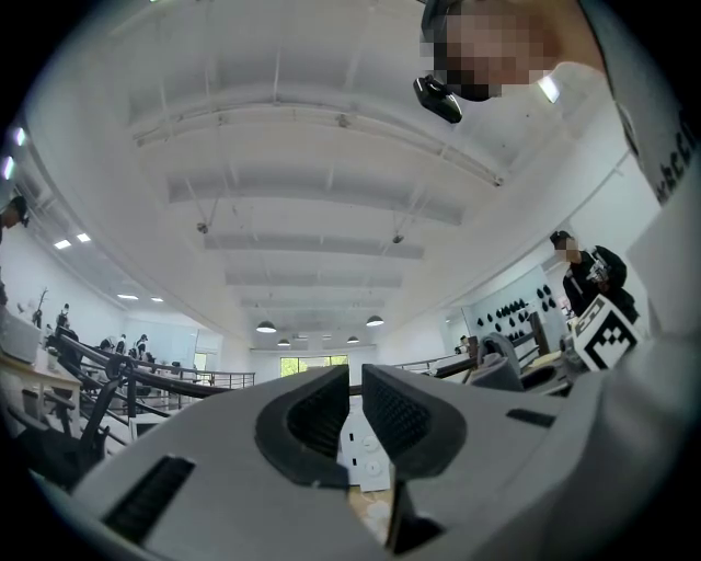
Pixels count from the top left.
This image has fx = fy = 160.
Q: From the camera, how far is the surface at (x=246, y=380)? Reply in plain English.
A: In camera coordinates, the surface at (x=246, y=380) has a depth of 513 cm.
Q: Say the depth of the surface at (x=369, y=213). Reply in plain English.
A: The distance between the lens and the surface at (x=369, y=213) is 301 cm.
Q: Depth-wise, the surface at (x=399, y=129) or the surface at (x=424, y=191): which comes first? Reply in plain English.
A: When the surface at (x=399, y=129) and the surface at (x=424, y=191) are compared by distance to the camera, the closer is the surface at (x=399, y=129).
